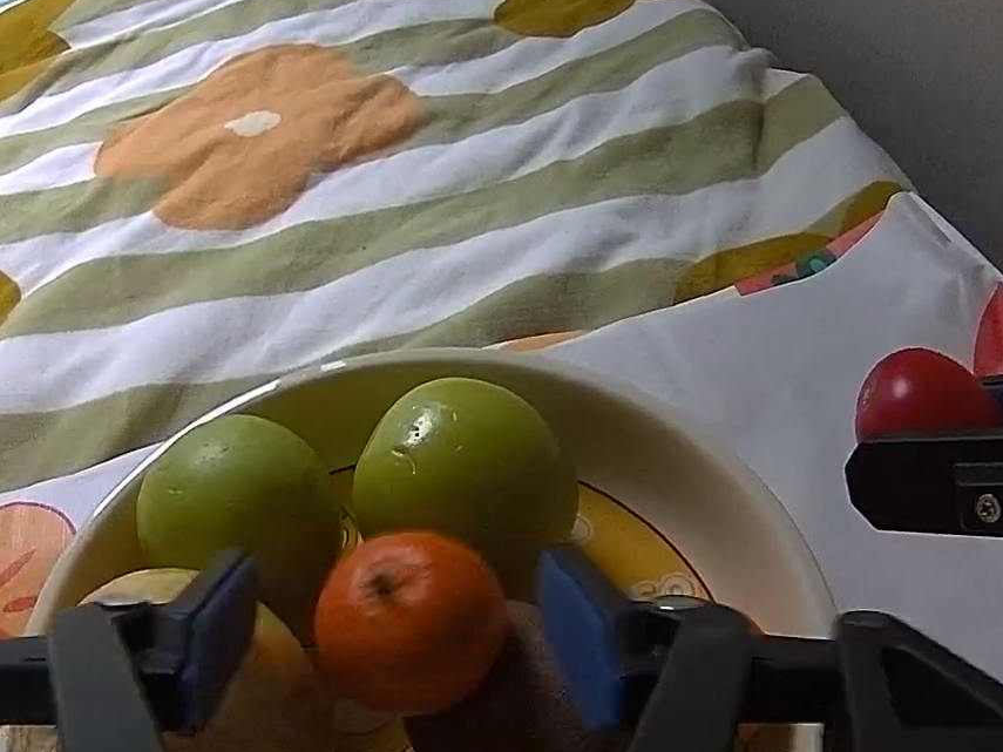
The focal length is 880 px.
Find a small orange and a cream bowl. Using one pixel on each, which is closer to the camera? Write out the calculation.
Small orange: pixel (411, 617), depth ≈ 14.9 cm
Cream bowl: pixel (740, 493), depth ≈ 20.9 cm
Compare the depths: 14.9 < 20.9
Answer: small orange
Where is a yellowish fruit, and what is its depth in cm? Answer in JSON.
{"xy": [271, 716], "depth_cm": 15.3}
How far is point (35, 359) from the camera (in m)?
0.572
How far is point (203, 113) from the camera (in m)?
0.777
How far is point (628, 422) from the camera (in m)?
0.233
